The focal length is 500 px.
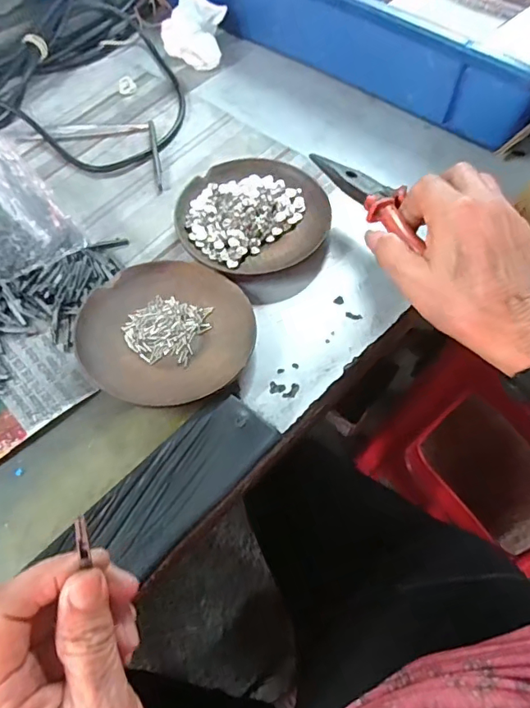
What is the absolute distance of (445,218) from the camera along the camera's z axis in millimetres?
299

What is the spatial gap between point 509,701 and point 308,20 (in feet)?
1.768

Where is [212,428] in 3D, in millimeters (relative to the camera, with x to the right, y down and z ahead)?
(-32, 45, 297)

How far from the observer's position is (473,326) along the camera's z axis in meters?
0.296

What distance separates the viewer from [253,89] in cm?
49.2

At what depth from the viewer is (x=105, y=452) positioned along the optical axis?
0.300 meters

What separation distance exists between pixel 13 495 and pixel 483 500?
0.869 m

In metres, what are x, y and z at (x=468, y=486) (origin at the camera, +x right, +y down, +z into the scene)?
(0.381, 0.250, 0.943)

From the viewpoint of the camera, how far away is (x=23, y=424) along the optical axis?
304 millimetres

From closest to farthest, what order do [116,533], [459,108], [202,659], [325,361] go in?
1. [116,533]
2. [325,361]
3. [459,108]
4. [202,659]

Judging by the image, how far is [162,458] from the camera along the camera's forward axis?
0.288 m

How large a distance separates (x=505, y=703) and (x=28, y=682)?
26.5 cm

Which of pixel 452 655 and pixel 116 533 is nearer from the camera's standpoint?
pixel 116 533

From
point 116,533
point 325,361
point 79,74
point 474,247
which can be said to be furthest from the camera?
point 79,74

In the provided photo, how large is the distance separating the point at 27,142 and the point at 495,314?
1.366 ft

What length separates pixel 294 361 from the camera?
0.334m

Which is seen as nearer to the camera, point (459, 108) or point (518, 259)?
point (518, 259)

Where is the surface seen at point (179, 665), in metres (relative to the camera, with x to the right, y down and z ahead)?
(-0.141, 0.514, 0.786)

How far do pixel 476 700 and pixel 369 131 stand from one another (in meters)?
0.435

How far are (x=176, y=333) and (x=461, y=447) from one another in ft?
2.486

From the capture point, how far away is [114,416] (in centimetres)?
31.1

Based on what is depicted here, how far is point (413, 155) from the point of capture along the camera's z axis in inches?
17.46

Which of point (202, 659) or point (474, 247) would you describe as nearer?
point (474, 247)
